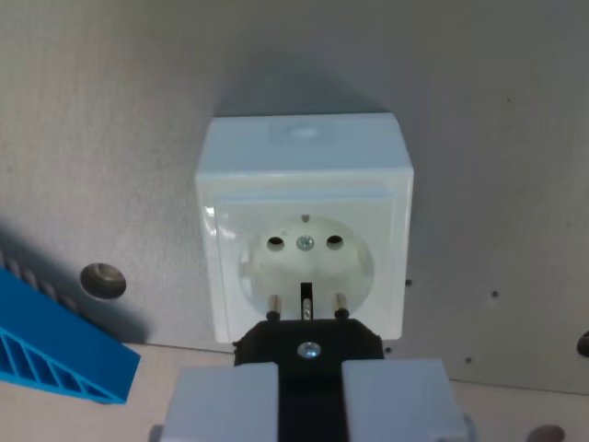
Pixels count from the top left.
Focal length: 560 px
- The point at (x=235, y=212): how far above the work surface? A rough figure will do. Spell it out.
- two inches
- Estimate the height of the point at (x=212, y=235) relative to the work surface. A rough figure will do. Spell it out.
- two inches
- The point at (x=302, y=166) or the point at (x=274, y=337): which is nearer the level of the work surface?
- the point at (x=302, y=166)
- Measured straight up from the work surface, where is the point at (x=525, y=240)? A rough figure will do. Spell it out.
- zero inches
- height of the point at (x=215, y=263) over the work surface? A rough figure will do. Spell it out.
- two inches
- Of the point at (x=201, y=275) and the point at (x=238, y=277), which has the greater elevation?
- the point at (x=238, y=277)
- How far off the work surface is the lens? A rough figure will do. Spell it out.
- seven inches
